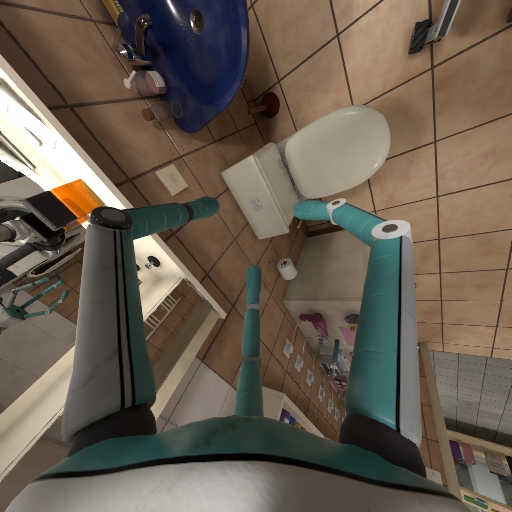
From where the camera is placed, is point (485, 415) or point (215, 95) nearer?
point (215, 95)

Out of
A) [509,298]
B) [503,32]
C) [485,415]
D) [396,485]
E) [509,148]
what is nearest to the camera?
[396,485]

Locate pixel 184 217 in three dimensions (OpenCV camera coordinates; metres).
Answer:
(-0.045, -0.024, 0.118)

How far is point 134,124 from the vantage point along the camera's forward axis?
0.624 meters

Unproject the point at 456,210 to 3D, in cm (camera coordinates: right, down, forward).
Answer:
(129.8, -29.5, 122.8)

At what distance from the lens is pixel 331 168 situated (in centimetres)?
95.6

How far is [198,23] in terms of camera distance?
2.062ft

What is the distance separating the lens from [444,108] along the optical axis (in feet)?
3.199

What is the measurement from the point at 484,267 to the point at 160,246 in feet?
6.913

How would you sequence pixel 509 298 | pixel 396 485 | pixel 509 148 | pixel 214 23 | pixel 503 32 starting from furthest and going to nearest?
1. pixel 509 298
2. pixel 509 148
3. pixel 503 32
4. pixel 214 23
5. pixel 396 485

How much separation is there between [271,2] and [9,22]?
1139 mm

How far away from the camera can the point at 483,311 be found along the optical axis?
1.598 m

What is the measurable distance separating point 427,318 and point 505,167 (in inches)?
56.19

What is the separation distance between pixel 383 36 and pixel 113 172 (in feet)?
4.431

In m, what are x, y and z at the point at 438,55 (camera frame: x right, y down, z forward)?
(0.847, -0.931, 0.881)

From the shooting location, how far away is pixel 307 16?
0.957m

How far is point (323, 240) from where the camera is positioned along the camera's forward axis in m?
1.537

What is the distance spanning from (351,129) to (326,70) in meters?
0.527

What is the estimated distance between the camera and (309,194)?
1.087 meters

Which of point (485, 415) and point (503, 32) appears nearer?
point (503, 32)

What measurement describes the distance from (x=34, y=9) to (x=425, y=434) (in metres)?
3.131

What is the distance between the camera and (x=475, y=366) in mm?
2032

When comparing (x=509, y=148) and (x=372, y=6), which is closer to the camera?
(x=372, y=6)
